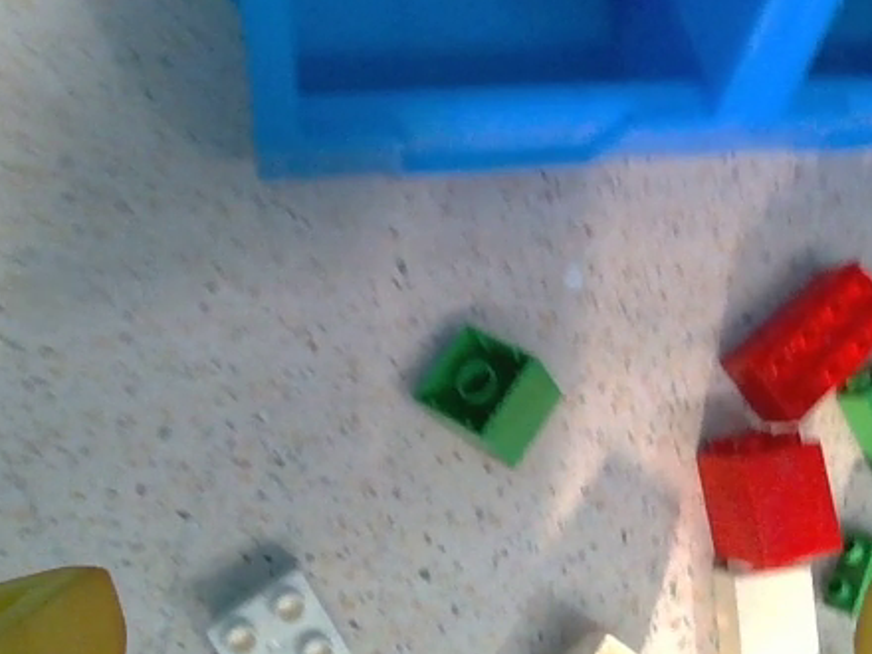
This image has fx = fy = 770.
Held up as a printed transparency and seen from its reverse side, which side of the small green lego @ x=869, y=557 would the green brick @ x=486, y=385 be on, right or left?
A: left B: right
B
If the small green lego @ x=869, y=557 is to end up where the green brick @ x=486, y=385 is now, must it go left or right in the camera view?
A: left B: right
A
